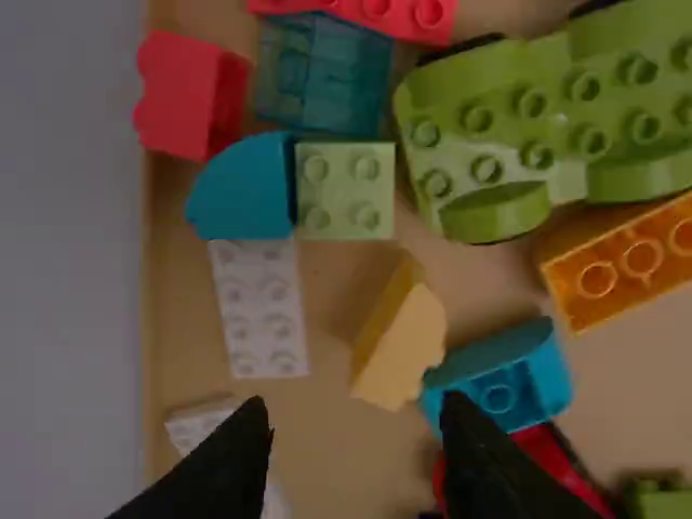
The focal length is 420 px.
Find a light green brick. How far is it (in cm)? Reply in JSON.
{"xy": [346, 191], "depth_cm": 14.0}
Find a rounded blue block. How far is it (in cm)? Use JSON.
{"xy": [247, 194], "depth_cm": 13.0}
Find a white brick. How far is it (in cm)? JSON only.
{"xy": [261, 308], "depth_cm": 16.8}
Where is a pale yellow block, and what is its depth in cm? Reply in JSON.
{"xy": [400, 344], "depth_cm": 14.4}
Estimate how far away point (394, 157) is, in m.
0.137
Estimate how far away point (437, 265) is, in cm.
16.5
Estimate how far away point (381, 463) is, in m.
0.201
